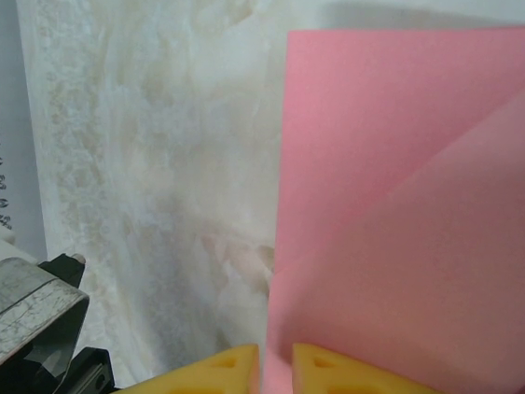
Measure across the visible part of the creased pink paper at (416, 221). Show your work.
Real span ≈ 6.3 cm
Endpoints: (416, 33), (416, 380)
Span in the image = 380 - 33 = 347 px
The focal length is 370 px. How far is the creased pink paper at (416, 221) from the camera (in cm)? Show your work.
Distance = focal length × real span / span in the image = 370 × 6.3 / 347 = 6.7 cm
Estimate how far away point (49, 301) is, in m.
0.085
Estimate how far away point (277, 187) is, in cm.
9.9
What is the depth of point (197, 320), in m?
0.149
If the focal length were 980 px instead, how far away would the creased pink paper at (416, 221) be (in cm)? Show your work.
Distance = focal length × real span / span in the image = 980 × 6.3 / 347 = 17.8 cm
